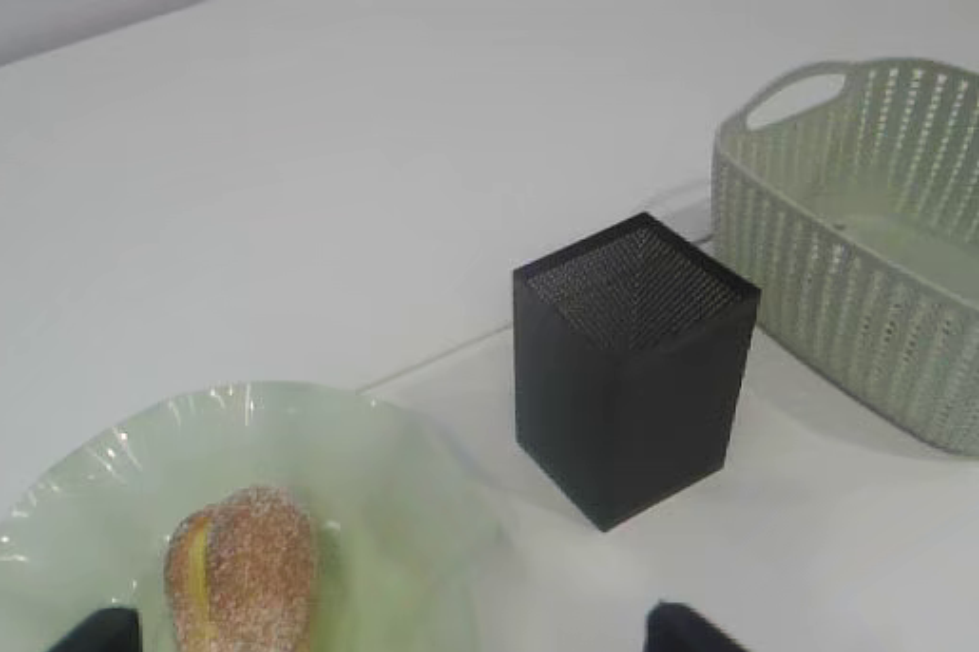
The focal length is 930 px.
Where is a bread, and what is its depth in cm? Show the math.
Position in the image: (242, 556)
Opposite edges: (170, 609), (310, 609)
Span in the image = 310 - 170 = 140 px
True span ≈ 5.5 cm
Distance = focal length · true span / span in the image = 930 · 5.5 / 140 = 36.5 cm
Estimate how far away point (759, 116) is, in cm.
64.9
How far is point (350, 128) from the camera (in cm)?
71.4
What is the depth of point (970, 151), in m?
0.51
